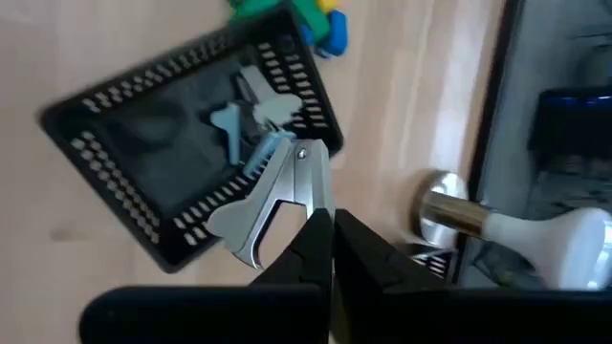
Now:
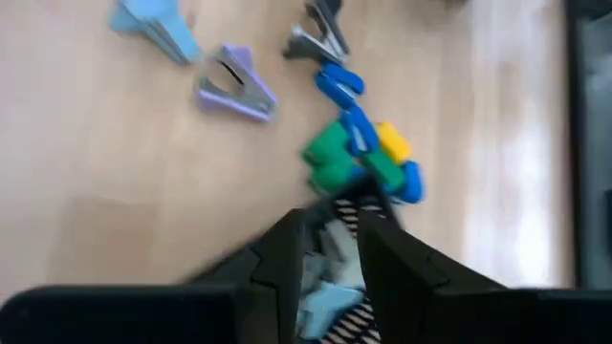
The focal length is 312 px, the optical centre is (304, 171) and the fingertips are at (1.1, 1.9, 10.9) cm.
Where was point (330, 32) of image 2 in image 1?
out of view
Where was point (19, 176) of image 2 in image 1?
out of view
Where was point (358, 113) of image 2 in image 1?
out of view
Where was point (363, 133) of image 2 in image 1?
out of view
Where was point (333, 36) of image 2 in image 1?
out of view
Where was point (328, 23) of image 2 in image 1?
out of view
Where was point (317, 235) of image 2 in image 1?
[236, 83]
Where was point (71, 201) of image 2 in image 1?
out of view
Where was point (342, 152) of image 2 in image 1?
out of view
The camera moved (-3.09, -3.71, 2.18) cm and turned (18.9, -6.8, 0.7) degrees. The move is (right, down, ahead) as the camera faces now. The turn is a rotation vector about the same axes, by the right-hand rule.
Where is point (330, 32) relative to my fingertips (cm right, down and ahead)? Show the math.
Match in image 1: out of view, so can't triangulate
Depth by eye ≈ 24.1 cm
Right of the camera = (x − centre x) × depth / focal length = (330 − 304) × 24.1 / 312 = 2.0 cm
Down from the camera = (y − centre y) × depth / focal length = (32 − 171) × 24.1 / 312 = -10.7 cm
From the fingertips = (right, down, depth) − fingertips = (2.0, -10.7, 24.1) − (1.1, 1.9, 10.9) = (0.9, -12.6, 13.2) cm
Between the fingers? no
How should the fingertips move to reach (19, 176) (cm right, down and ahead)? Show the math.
Match in image 1: out of view, so can't triangulate
Depth by eye ≈ 16.2 cm
Right of the camera ≈ -15.0 cm
Down from the camera ≈ 0.2 cm
From the fingertips = (right, down, depth) − fingertips = (-15.0, 0.2, 16.2) − (1.1, 1.9, 10.9) = (-16.1, -1.7, 5.3) cm
Between the fingers? no
